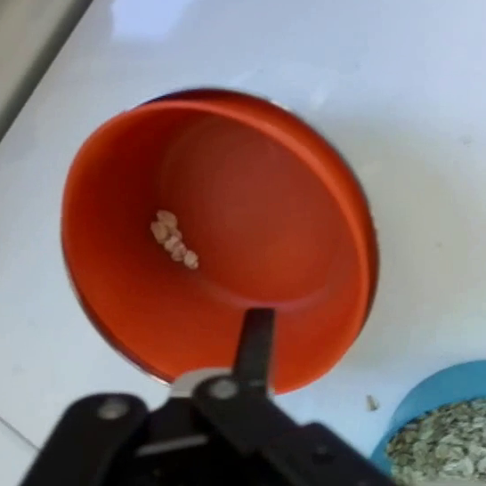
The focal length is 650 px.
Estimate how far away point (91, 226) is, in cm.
26.7
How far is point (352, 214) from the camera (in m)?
0.222
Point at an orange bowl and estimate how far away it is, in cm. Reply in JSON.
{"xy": [207, 157], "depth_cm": 28.5}
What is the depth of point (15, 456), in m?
0.386
